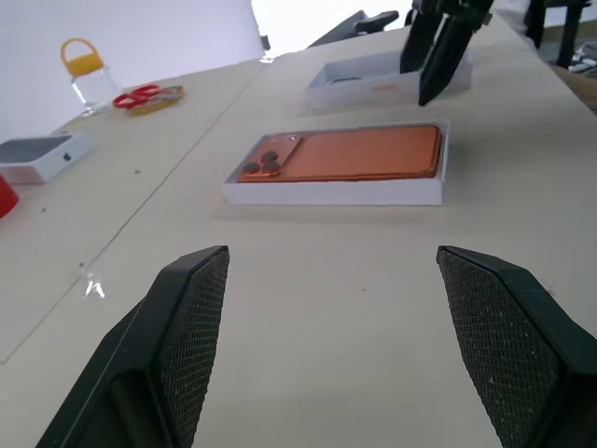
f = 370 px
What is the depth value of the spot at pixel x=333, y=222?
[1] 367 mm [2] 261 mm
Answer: [2] 261 mm
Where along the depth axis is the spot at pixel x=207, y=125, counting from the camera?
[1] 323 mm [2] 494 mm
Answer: [2] 494 mm
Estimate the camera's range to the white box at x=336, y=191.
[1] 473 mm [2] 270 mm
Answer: [2] 270 mm
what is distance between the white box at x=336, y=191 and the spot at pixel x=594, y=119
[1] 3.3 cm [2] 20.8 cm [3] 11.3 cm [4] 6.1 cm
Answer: [2] 20.8 cm
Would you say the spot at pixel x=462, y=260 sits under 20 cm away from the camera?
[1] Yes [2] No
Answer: [1] Yes
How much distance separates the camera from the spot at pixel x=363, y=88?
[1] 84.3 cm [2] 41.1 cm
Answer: [2] 41.1 cm
